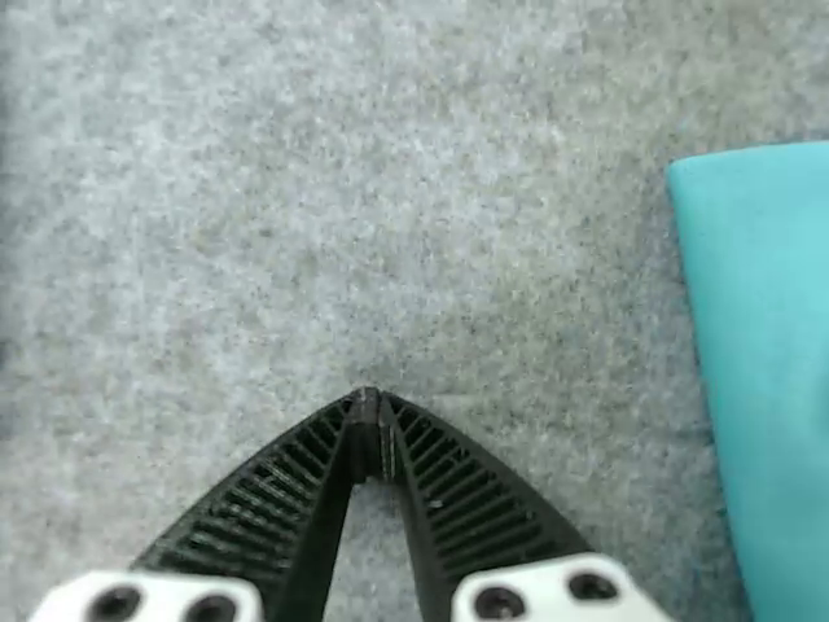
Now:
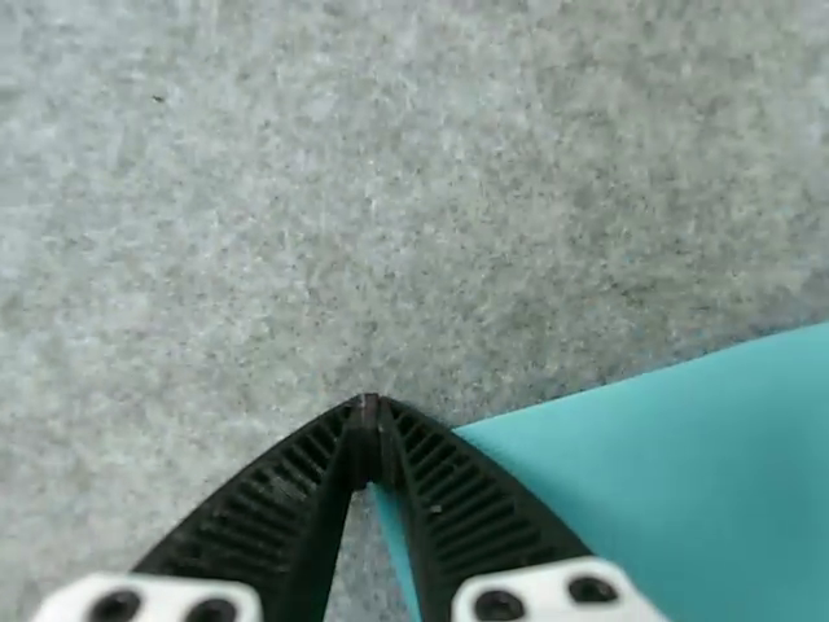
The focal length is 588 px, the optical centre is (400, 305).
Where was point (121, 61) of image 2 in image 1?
out of view
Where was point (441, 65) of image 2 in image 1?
out of view
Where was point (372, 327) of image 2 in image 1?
[683, 56]
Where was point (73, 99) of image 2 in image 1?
out of view
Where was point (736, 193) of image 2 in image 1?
out of view
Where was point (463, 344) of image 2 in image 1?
[769, 86]
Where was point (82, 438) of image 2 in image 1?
[385, 120]
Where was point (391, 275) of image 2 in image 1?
[708, 9]
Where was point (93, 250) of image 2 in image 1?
out of view
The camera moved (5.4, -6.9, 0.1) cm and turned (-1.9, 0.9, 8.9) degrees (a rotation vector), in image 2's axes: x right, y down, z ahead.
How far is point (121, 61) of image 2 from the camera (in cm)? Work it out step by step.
Same point in image 1: out of view, so can't triangulate
Estimated depth ≈ 12.2 cm
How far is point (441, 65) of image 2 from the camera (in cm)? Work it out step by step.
Same point in image 1: out of view, so can't triangulate
Estimated depth ≈ 12.2 cm
